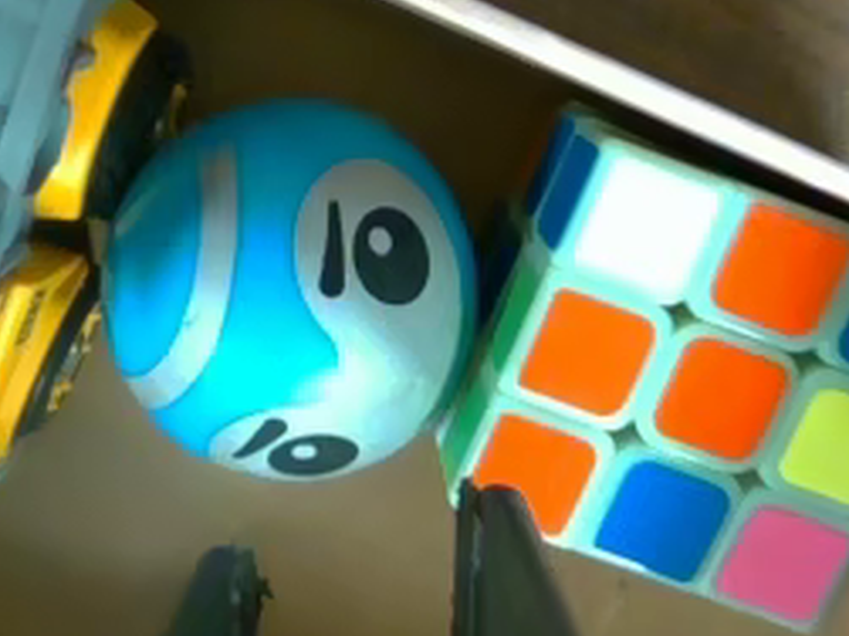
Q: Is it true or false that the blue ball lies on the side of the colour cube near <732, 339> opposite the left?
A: false
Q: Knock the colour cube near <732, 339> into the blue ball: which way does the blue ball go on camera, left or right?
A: left
